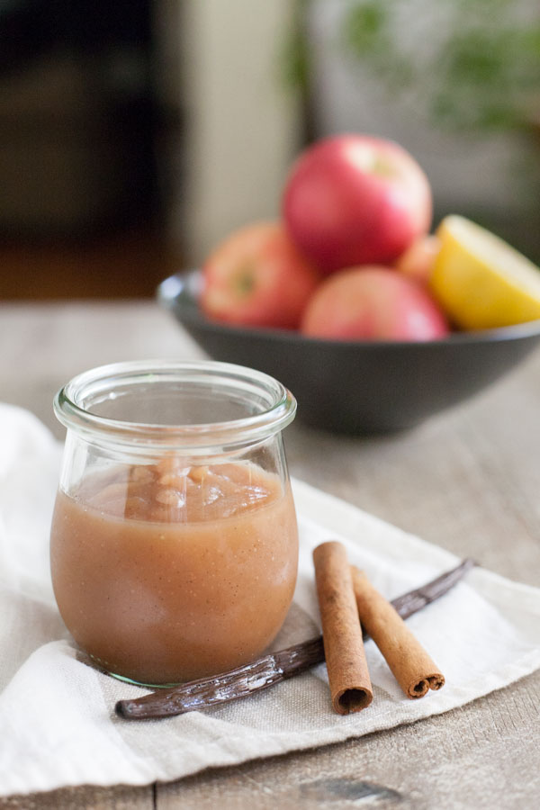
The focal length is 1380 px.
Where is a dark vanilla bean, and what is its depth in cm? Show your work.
Position in the image: (266, 664)
Edges: (126, 718), (472, 564)
Apparent size = √((472 - 126)² + (718 - 564)²) = 379 px
Real size ≈ 10.6 cm
Distance = focal length × real size / apparent size = 1380 × 10.6 / 379 = 38.6 cm
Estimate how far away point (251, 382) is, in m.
0.426
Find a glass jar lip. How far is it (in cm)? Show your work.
Position in the image: (174, 432)
Edges: (53, 405), (294, 409)
Apparent size = √((294 - 53)² + (409 - 405)²) = 241 px
Real size ≈ 6.8 cm
Distance = focal length × real size / apparent size = 1380 × 6.8 / 241 = 38.9 cm
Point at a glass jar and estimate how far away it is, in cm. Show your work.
Position in the image: (175, 517)
Edges: (169, 682), (177, 364)
Apparent size = √((177 - 169)² + (682 - 364)²) = 318 px
Real size ≈ 8.9 cm
Distance = focal length × real size / apparent size = 1380 × 8.9 / 318 = 38.6 cm
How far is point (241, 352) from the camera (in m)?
0.579
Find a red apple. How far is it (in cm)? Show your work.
Position in the image: (356, 202)
Edges: (283, 211), (430, 191)
Apparent size = √((430 - 283)² + (211 - 191)²) = 148 px
Real size ≈ 6.8 cm
Distance = focal length × real size / apparent size = 1380 × 6.8 / 148 = 63.4 cm
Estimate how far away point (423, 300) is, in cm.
58.3
